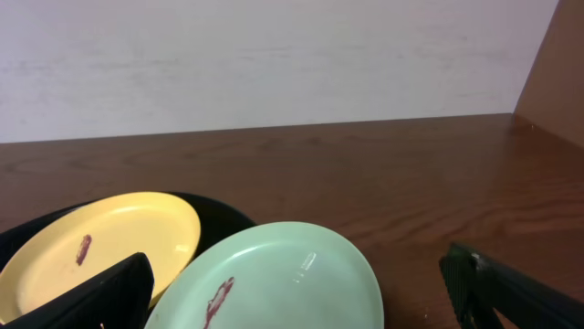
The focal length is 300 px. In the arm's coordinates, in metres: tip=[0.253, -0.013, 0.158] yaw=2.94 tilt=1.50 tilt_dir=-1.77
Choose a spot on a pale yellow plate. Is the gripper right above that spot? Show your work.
Pale yellow plate: pixel (100, 247)
Where the gripper would land: below the image
Error right in the image ~ -0.212 m
Error up in the image ~ 0.170 m
Image right, in the arm's axes = (cos(yaw), sin(yaw)) = (cos(2.94), sin(2.94)) = (-0.980, 0.200)
Image up, in the arm's axes = (-sin(yaw), cos(yaw)) = (-0.200, -0.980)
Move = error right * image right + error up * image up = -0.212 * (-0.980, 0.200) + 0.170 * (-0.200, -0.980) = (0.174, -0.209) m
New position = tip + move = (0.253, -0.013) + (0.174, -0.209) = (0.427, -0.222) m
Distance to move = sqrt(0.174**2 + (-0.209)**2) = 0.272 m
Lined up (within 0.02 m)? 0.272 >= 0.02, so no
